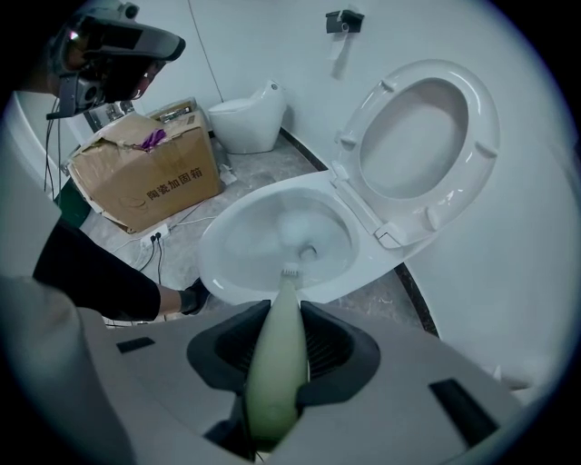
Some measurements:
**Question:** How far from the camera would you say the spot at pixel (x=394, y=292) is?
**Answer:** 63.8 centimeters

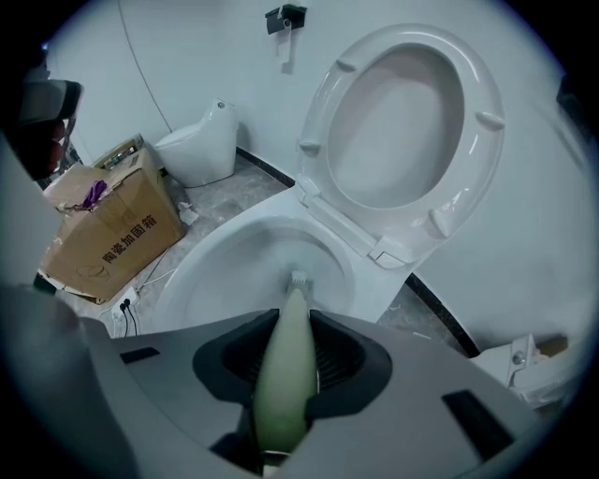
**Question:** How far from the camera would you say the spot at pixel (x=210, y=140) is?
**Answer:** 77.3 centimeters

